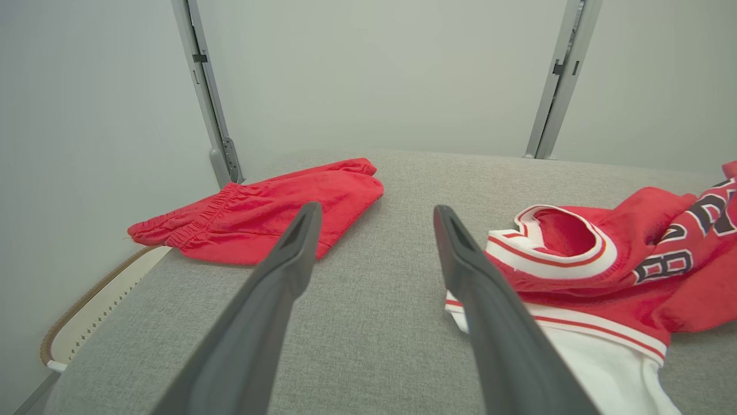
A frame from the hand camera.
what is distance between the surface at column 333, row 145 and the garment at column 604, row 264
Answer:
804mm
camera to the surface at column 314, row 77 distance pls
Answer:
815mm
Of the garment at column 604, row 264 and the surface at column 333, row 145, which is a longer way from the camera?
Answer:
the surface at column 333, row 145
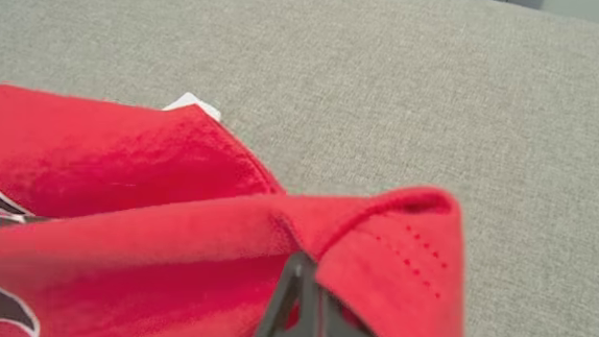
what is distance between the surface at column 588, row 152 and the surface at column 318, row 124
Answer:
145mm
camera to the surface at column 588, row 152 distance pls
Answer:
275mm
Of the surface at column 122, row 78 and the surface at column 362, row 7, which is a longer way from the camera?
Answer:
the surface at column 362, row 7
